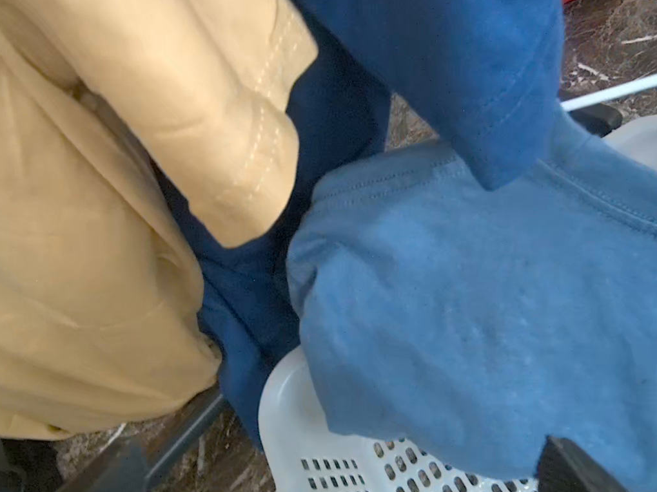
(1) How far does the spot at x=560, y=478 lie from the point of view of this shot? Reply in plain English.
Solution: The camera is separated from the spot at x=560, y=478 by 8.8 cm.
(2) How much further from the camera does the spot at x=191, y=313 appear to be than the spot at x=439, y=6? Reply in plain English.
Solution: From the viewpoint, the spot at x=191, y=313 is farther than the spot at x=439, y=6 by approximately 19.0 cm.
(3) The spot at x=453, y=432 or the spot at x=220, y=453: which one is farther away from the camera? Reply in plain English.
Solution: In this photo, of the spot at x=453, y=432 and the spot at x=220, y=453, the more distant one is the spot at x=220, y=453.
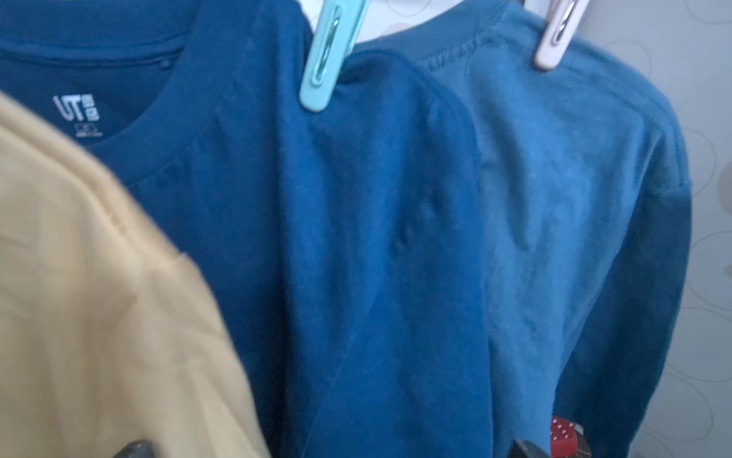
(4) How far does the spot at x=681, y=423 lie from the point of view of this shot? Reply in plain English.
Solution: The camera is separated from the spot at x=681, y=423 by 59.7 cm.
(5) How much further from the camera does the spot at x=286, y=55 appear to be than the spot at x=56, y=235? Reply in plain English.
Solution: From the viewpoint, the spot at x=286, y=55 is farther than the spot at x=56, y=235 by approximately 6.8 cm.
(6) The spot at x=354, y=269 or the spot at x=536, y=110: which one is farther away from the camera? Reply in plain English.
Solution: In this photo, of the spot at x=354, y=269 and the spot at x=536, y=110, the more distant one is the spot at x=536, y=110.
